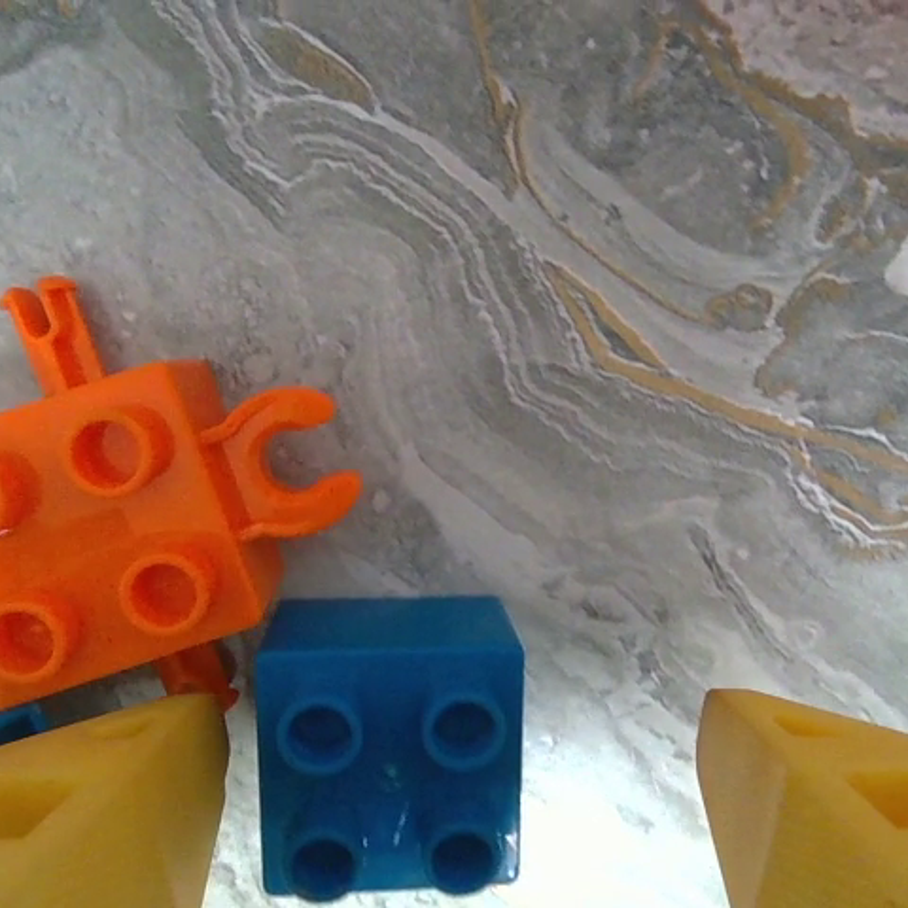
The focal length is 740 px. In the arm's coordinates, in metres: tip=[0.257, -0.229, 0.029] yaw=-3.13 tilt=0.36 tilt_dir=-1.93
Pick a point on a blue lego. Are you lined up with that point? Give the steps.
Blue lego: at (388, 748)
Going straight down, the gripper lands at: (458, 734)
Error right in the image: about -0.009 m
Error up in the image: about 0.002 m
Image right, in the arm's axes = (cos(yaw), sin(yaw)) = (cos(-3.13), sin(-3.13)) = (-1.000, -0.012)
Image up, in the arm's axes = (-sin(yaw), cos(yaw)) = (0.012, -1.000)
Move = error right * image right + error up * image up = -0.009 * (-1.000, -0.012) + 0.002 * (0.012, -1.000) = (0.009, -0.002) m
Target = tip + move = (0.257, -0.229) + (0.009, -0.002) = (0.266, -0.231) m
Length of the move = sqrt(0.009^2 + (-0.002)^2) = 0.009 m
Lined up (within 0.02 m)? 0.009 < 0.02, so yes
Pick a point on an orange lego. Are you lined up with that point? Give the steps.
Orange lego: at (23, 558)
Going straight down, the gripper lands at: (458, 734)
Error right in the image: about -0.049 m
Error up in the image: about 0.026 m
Image right, in the arm's axes = (cos(yaw), sin(yaw)) = (cos(-3.13), sin(-3.13)) = (-1.000, -0.012)
Image up, in the arm's axes = (-sin(yaw), cos(yaw)) = (0.012, -1.000)
Move = error right * image right + error up * image up = -0.049 * (-1.000, -0.012) + 0.026 * (0.012, -1.000) = (0.049, -0.025) m
Target = tip + move = (0.257, -0.229) + (0.049, -0.025) = (0.306, -0.254) m
Length of the move = sqrt(0.049^2 + (-0.025)^2) = 0.055 m
Lined up (within 0.02 m)? 0.055 >= 0.02, so no
